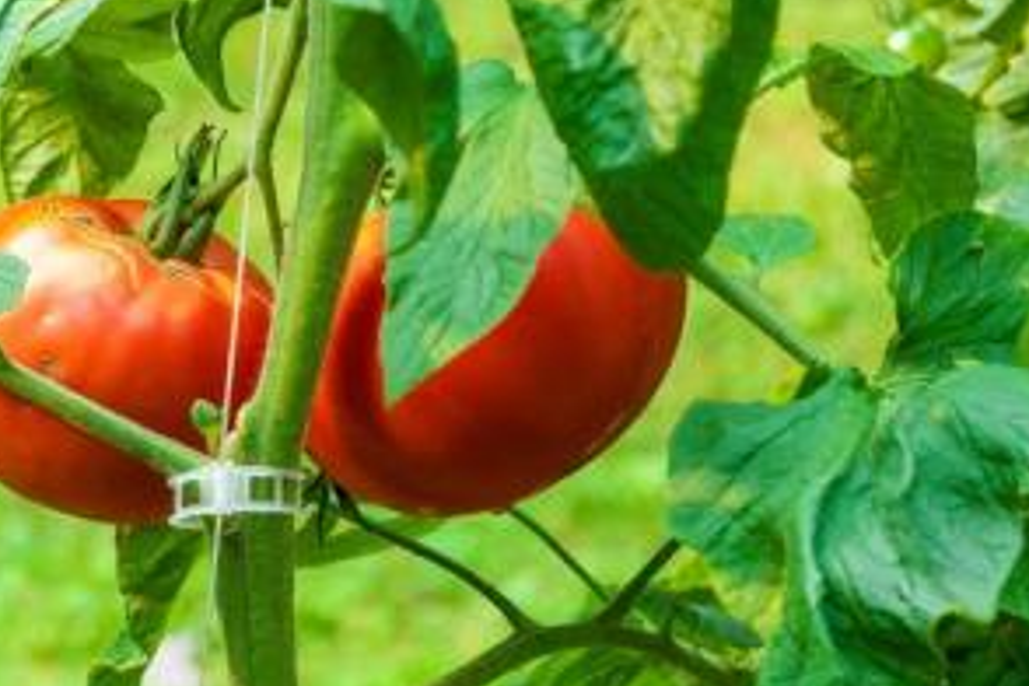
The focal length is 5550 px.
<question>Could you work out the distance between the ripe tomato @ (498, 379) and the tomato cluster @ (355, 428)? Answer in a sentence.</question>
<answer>It's about 3.6 centimeters.</answer>
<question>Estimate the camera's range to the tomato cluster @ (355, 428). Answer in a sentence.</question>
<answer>The depth is 120.8 centimeters.</answer>
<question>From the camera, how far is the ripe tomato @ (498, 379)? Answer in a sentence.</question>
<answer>The camera is 119.2 centimeters from the ripe tomato @ (498, 379).</answer>
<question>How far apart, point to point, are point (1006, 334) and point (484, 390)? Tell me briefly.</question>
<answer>Approximately 11.3 centimeters.</answer>
